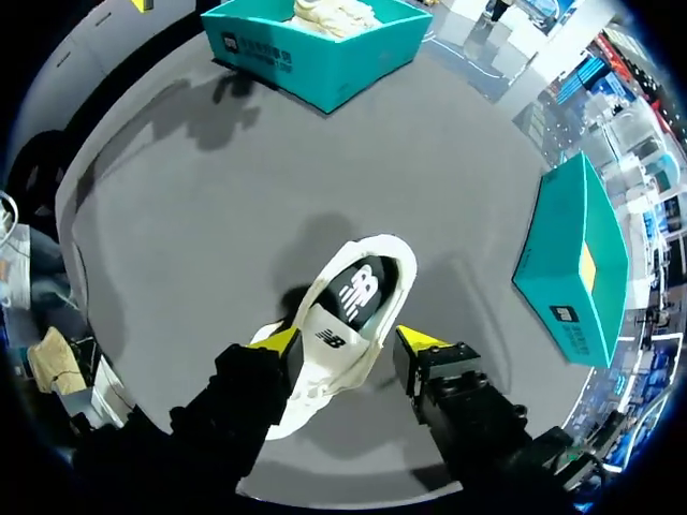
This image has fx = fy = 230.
point <496, 116> vs point <390, 206> nearer: Point <390, 206>.
camera-to-point <381, 135> distance: 0.33 m.
d(point <274, 65>, point <390, 206>): 0.30 m.
depth to point <351, 89>: 0.30 m.
point <316, 247> camera depth: 0.28 m.
d(point <351, 89>, point <316, 247>): 0.26 m.
